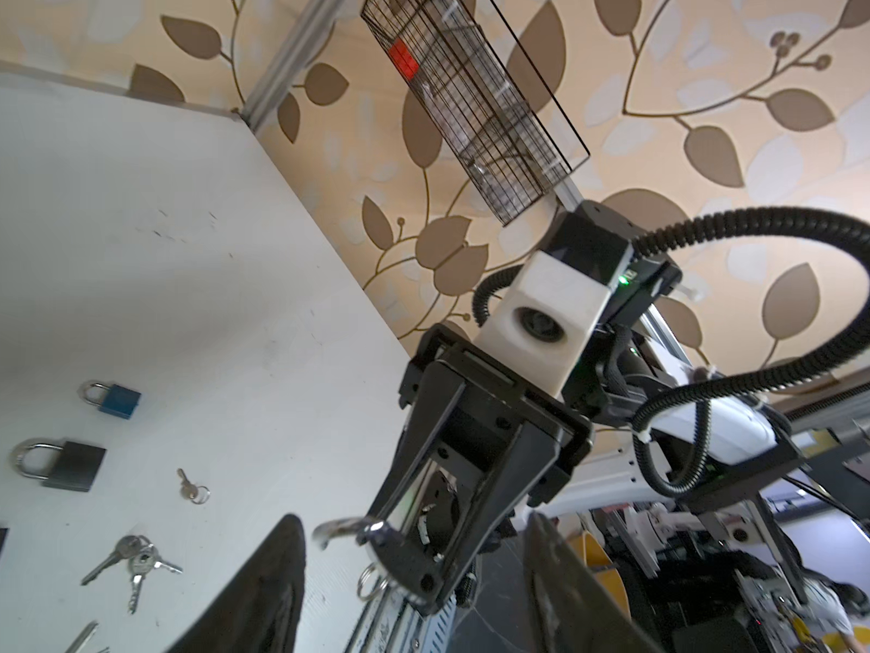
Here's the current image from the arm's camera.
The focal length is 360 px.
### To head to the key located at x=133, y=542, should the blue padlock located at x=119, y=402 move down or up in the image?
down

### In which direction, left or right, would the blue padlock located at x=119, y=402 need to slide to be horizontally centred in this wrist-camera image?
right

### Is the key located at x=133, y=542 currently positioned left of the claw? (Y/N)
Y

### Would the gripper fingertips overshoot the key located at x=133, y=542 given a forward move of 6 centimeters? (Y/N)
N

